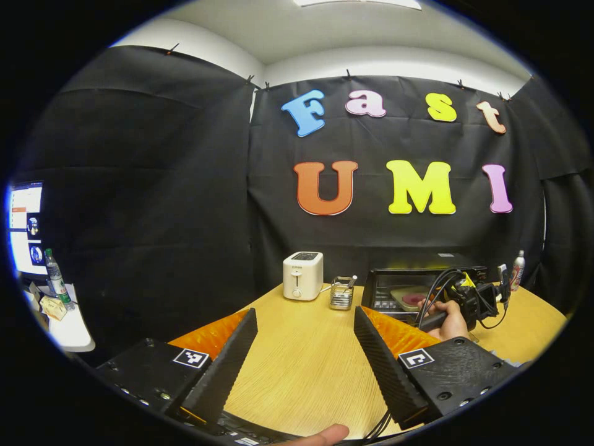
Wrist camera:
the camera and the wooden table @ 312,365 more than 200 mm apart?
Yes

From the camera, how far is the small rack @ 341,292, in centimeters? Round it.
Roughly 55 cm

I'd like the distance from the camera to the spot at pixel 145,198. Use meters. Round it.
Roughly 0.56 m

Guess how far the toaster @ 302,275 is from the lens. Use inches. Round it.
Roughly 24 in

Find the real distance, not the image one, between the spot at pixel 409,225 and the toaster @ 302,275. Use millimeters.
Roughly 549 mm

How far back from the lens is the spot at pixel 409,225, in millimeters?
Roughly 781 mm

